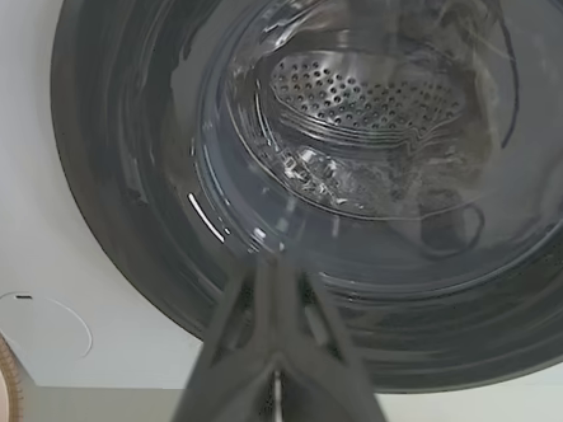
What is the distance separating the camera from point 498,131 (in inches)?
18.69

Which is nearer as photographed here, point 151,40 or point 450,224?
point 151,40

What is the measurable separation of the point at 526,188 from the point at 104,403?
27.89 inches

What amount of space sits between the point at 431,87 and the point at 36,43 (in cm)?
29.4

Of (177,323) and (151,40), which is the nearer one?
(151,40)

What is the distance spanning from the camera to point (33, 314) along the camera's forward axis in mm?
668

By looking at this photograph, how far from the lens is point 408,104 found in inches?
18.91

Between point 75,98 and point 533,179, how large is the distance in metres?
0.35

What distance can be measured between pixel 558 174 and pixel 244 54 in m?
0.25

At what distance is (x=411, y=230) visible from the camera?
0.55 metres

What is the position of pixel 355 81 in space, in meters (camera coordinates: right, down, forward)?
(0.056, -0.100, 0.475)

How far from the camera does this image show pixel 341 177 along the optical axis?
53.3 centimetres

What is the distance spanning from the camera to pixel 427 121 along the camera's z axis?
1.600 ft

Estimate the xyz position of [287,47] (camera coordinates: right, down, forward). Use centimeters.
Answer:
(0.4, -12.1, 45.7)

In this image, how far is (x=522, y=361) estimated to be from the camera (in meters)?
0.54

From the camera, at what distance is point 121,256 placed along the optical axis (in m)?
0.54

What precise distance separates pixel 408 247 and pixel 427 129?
114mm

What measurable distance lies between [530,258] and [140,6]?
1.168 ft

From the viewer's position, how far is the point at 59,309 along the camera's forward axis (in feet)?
2.14

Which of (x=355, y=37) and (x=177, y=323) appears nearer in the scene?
(x=355, y=37)

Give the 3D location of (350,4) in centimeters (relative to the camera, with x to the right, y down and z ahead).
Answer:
(4.7, -14.4, 42.7)
